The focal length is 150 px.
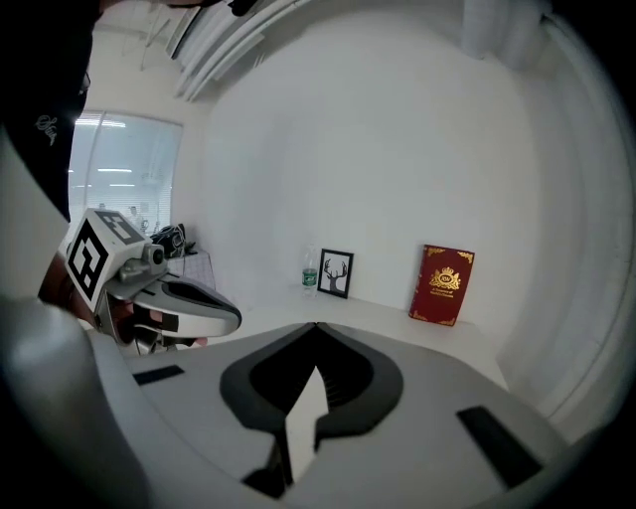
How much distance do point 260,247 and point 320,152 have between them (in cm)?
64.0

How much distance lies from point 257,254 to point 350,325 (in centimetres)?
73.2

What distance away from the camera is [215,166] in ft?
3.894

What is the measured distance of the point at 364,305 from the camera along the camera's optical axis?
567 millimetres

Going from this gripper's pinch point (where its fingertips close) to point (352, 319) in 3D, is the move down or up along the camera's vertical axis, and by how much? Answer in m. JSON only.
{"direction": "down", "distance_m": 0.186}

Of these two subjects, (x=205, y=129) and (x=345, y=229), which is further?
(x=205, y=129)

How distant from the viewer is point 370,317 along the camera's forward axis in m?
0.488

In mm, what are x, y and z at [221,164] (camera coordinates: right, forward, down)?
(-891, 1116, -772)

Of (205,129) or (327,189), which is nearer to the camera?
(327,189)

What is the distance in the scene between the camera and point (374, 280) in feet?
1.901

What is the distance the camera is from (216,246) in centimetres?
127.8

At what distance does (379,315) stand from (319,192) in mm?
570

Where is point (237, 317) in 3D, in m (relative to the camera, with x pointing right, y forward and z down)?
(-0.080, 0.129, 0.067)

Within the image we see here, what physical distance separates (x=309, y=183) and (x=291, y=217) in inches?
7.60

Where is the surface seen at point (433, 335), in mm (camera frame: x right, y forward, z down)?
(362, 366, 273)

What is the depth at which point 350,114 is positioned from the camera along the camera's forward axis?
0.527 m

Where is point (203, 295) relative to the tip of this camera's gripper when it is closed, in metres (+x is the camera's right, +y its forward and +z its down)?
(-0.127, 0.038, 0.001)

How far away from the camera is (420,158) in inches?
16.96

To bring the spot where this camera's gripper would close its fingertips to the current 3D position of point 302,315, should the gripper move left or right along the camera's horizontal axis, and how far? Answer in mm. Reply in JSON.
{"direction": "left", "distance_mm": 50}

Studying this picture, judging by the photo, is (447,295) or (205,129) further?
(205,129)

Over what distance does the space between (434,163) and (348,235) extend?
43.0 cm

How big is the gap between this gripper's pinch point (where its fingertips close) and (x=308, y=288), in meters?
0.507

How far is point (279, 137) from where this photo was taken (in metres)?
0.738

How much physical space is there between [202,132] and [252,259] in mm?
2055

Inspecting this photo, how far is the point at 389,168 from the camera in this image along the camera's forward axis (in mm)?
497

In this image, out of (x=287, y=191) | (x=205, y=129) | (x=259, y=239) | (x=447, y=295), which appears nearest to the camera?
(x=447, y=295)

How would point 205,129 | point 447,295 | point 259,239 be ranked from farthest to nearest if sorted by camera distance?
point 205,129 > point 259,239 > point 447,295
